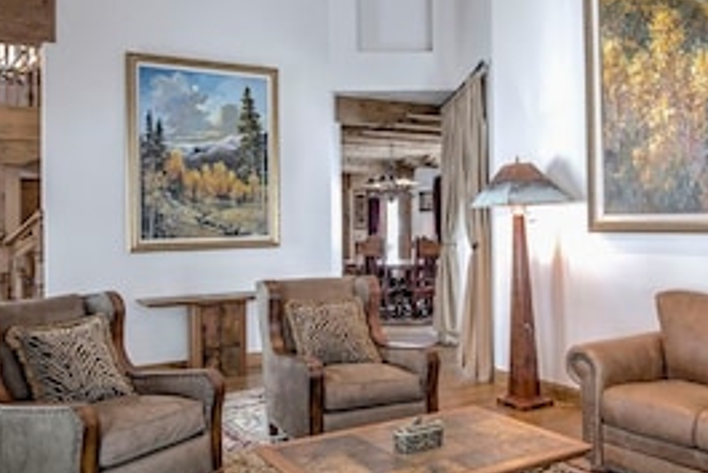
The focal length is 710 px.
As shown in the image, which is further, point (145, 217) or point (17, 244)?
point (17, 244)

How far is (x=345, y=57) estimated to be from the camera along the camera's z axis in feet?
20.0

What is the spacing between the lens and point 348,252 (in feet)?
48.7

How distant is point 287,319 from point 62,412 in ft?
4.65

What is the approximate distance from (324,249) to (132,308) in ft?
5.45

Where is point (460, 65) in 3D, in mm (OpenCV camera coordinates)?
(921, -1483, 6012)

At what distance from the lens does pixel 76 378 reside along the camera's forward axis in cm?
305

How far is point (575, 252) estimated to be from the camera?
4510 mm

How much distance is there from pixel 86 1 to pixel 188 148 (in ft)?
4.24

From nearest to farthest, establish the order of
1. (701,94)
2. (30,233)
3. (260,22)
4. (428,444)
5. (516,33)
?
(428,444)
(701,94)
(516,33)
(260,22)
(30,233)

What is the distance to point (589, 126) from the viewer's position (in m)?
4.28

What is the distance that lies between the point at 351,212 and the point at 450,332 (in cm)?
896

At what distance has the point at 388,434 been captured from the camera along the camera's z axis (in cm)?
277

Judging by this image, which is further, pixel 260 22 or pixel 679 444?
pixel 260 22

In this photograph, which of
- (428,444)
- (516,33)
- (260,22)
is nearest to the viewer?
(428,444)

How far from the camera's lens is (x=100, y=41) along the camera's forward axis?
5252mm

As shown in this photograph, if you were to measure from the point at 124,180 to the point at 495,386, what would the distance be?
314 centimetres

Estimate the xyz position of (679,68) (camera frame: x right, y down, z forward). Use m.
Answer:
(1.77, -0.92, 3.77)

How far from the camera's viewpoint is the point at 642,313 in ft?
13.4

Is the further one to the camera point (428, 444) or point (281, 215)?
point (281, 215)

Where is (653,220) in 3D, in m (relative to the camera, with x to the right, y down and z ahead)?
(1.69, -0.10, 3.96)

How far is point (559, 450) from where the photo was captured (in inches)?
102

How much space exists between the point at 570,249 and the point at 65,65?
3779 millimetres
